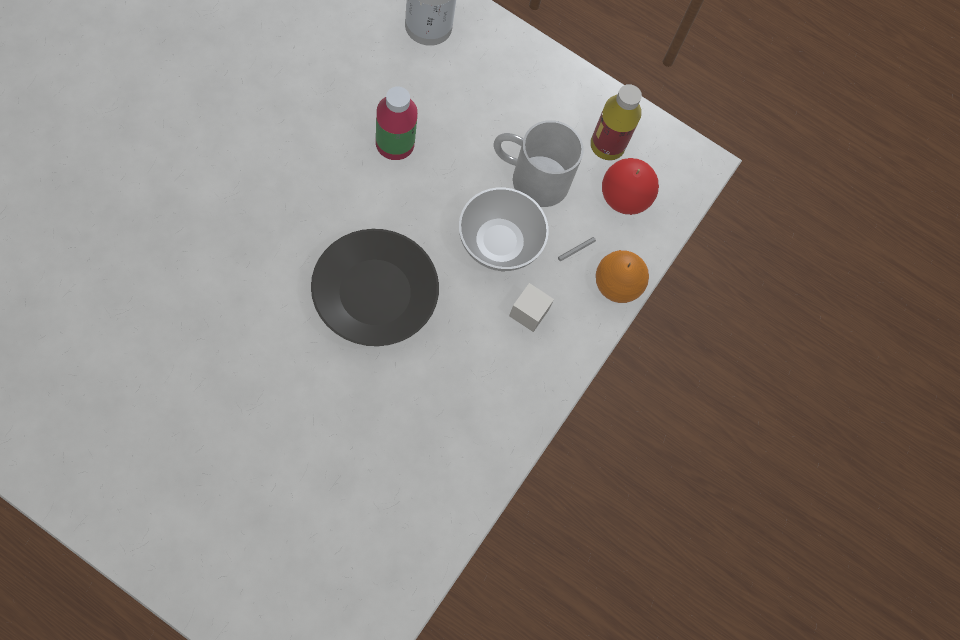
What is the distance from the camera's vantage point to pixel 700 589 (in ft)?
7.05

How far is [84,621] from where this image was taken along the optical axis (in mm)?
1989

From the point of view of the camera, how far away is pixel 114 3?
1.40 m

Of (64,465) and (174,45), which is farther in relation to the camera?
(174,45)

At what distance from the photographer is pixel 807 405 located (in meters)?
2.33

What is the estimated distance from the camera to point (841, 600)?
217.4 cm

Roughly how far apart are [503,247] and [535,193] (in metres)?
0.08

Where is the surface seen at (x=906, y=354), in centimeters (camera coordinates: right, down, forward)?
(101.7, 8.2, 240.4)

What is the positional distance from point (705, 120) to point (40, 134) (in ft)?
5.68

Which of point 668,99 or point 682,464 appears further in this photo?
point 668,99

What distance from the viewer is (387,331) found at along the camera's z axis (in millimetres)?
1258

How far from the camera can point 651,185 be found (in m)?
1.32

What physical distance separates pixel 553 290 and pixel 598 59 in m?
1.46

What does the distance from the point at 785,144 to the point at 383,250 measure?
161.1 cm

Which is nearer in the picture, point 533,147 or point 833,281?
point 533,147

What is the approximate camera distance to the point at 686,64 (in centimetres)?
263.5

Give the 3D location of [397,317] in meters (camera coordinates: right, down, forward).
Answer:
(-0.104, -0.003, 1.273)
